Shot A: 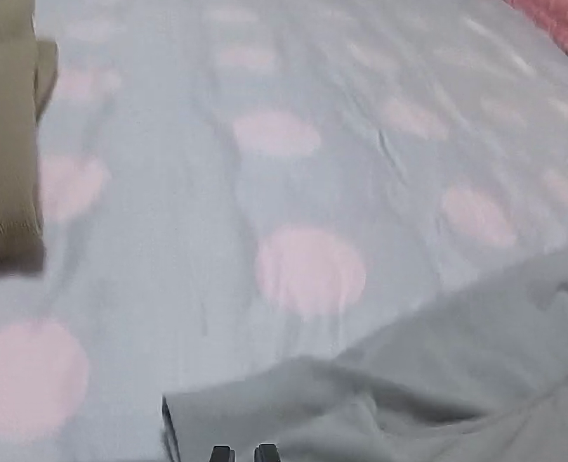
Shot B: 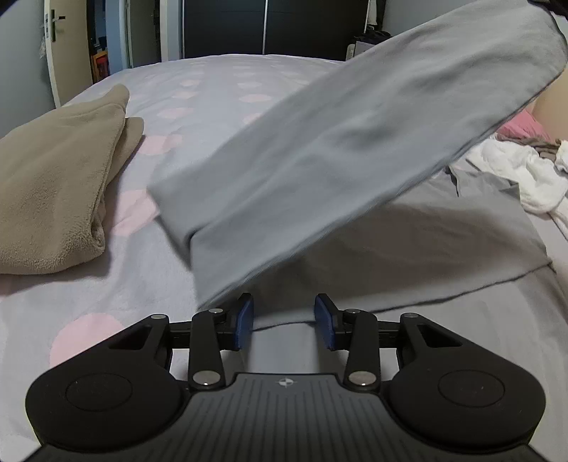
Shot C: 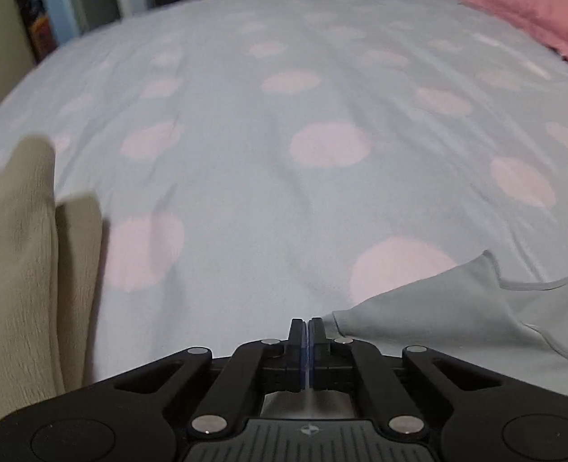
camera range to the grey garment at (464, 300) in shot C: 13.8 centimeters
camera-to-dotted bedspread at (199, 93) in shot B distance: 55.0 centimeters
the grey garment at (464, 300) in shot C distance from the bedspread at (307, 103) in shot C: 25.8 centimeters
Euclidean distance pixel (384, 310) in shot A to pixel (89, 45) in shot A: 42.4 centimeters
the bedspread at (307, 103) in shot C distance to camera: 32.7 centimeters
